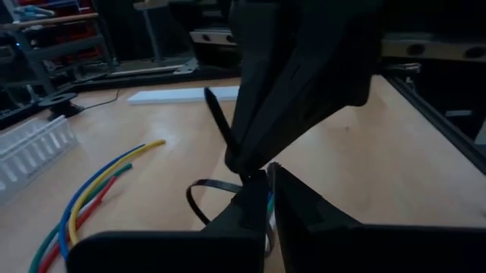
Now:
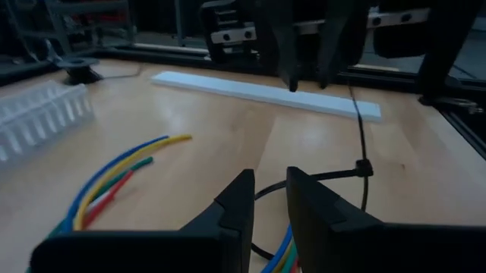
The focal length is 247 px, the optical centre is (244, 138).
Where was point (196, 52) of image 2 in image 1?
[167, 69]
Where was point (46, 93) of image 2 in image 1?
[31, 129]
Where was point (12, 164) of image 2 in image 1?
[11, 192]
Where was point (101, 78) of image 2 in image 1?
[82, 109]
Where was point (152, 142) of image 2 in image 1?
[130, 152]
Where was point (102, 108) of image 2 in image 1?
[86, 133]
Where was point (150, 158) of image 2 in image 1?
[129, 165]
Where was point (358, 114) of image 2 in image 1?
hidden
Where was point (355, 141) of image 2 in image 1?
hidden
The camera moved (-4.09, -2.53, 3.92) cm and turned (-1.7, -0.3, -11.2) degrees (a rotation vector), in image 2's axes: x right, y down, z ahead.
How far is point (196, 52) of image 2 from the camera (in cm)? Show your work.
In image 1: (167, 69)
Lens distortion: small
Corrected for the turn = (167, 69) rotated by (1.7, 0.3, 11.2) degrees = (183, 47)
Shift in x = 183 - 196 = -13 px
Pixels from centre = 183 - 244 = -61 px
Depth = (focal length * move right - pixels from centre * move ahead) / shift = (247 * (-4.09) - (-61) * 3.92) / (-13) = (-1010.23 - (-239.12)) / (-13) = -771.11 / (-13) = 59.3 cm
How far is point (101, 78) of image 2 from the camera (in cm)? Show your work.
In image 1: (82, 109)
Lens distortion: small
Corrected for the turn = (82, 109) rotated by (1.7, 0.3, 11.2) degrees = (92, 71)
Shift in x = 92 - 101 = -9 px, too small to triangulate
Depth: about 46.9 cm
